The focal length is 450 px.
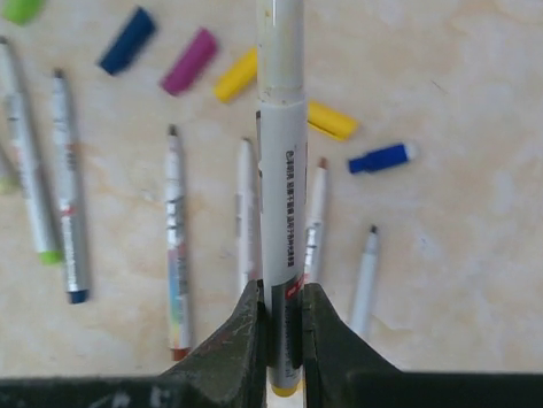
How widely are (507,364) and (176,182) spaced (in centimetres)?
22.6

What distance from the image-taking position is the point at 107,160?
27.1cm

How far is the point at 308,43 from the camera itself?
27.1 cm

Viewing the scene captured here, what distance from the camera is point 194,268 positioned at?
0.266 m

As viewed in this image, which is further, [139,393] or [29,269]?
[29,269]

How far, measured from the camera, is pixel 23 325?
0.268m

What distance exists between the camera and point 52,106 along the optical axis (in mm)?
274

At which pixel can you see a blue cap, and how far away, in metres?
[379,160], 0.254 metres

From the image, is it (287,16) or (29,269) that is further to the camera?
(29,269)

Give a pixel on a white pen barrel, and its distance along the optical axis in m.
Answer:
(281, 120), 0.085 m

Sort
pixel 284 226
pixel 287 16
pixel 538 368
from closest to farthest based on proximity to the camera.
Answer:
pixel 287 16 → pixel 284 226 → pixel 538 368

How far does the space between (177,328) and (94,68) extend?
0.521ft

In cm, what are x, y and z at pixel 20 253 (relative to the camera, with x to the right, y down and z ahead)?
(-14.6, 2.9, 27.0)

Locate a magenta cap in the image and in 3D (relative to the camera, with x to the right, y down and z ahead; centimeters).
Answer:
[188,62], at (-4.7, -8.0, 26.3)

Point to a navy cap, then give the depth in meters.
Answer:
(126, 41), 0.265 meters

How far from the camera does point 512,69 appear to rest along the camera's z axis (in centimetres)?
26.7

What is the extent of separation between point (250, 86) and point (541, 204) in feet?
0.621

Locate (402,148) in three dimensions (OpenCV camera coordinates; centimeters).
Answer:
(7.5, -3.1, 25.4)

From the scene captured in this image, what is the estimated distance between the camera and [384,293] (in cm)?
26.2

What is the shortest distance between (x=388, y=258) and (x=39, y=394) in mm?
246

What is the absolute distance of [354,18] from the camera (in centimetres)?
27.1
